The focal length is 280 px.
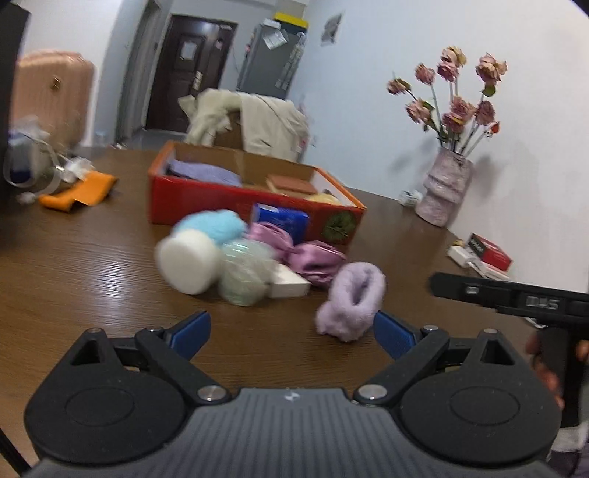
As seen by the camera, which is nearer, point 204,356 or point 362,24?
point 204,356

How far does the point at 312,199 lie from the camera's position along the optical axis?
0.487 metres

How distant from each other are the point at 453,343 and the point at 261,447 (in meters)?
0.076

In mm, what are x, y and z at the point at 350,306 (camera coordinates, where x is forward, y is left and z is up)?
(243, -52, -55)

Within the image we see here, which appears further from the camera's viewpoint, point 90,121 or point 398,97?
point 90,121

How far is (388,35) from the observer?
1.133 m

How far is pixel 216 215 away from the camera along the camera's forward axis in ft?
1.017

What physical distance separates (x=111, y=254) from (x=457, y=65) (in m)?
0.925

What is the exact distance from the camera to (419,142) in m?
0.982

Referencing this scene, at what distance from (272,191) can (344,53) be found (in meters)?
1.723

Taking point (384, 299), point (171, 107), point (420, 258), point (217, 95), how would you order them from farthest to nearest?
point (171, 107)
point (217, 95)
point (420, 258)
point (384, 299)

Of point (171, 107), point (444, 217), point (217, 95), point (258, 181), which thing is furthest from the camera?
point (171, 107)

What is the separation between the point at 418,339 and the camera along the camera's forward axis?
97mm

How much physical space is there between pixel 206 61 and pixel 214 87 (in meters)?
0.509

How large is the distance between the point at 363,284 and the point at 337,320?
2.04 inches

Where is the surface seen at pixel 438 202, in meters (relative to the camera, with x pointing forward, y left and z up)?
(0.769, -0.453, 0.134)

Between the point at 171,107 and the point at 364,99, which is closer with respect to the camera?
the point at 364,99

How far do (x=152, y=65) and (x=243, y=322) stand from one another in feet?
15.852

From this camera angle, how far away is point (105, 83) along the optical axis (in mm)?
1932

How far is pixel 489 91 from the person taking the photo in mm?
471

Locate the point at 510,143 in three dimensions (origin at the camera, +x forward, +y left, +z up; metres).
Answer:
(0.589, -0.650, 0.306)

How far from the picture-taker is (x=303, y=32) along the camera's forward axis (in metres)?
2.414

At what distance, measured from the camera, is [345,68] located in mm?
1589
